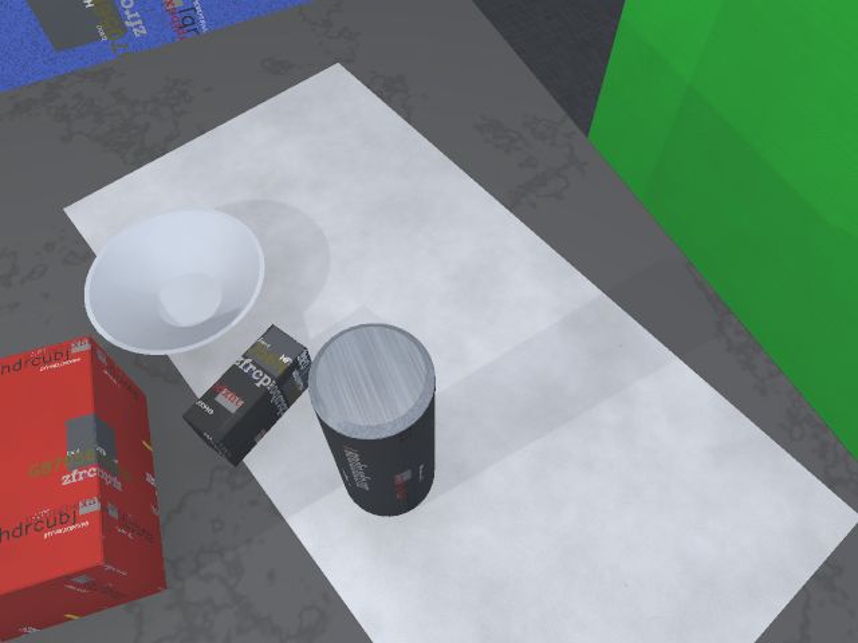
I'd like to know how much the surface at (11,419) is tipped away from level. 0°
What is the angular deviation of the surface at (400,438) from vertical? 1°
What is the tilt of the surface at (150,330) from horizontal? 40°
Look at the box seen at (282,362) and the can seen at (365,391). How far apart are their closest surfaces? 48 mm
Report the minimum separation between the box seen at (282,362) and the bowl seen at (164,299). 23 mm
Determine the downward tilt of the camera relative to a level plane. 60°
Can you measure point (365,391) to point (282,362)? 125 mm
